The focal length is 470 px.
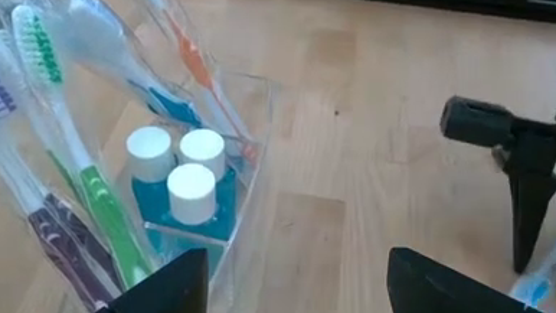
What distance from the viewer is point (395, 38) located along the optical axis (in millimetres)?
476

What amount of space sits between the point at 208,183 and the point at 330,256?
12.2 cm

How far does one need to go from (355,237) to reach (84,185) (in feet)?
0.619

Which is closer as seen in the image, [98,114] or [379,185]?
[379,185]

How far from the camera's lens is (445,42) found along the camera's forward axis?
0.475m

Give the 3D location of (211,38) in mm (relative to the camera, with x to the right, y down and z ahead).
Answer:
(-66, -115, 458)

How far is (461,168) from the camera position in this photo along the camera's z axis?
14.30 inches

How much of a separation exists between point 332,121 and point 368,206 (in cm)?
8.7

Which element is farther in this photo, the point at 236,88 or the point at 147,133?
the point at 236,88

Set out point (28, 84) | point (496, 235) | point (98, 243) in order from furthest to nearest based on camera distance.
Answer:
point (496, 235)
point (98, 243)
point (28, 84)

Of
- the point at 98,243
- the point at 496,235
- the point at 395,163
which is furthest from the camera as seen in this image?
the point at 395,163

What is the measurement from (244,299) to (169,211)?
0.091 m

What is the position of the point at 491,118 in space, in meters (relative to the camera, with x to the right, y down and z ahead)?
(0.119, -0.021, 0.267)

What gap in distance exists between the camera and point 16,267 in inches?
11.03

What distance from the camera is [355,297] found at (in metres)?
0.284

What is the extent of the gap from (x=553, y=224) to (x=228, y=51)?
0.997 ft

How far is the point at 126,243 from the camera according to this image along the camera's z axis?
193 mm

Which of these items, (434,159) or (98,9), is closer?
(98,9)

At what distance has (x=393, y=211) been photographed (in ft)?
1.085

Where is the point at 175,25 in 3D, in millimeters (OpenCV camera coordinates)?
(-56, -71, 255)

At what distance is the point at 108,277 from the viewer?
0.632ft

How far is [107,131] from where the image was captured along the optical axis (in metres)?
0.364

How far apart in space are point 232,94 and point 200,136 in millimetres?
175
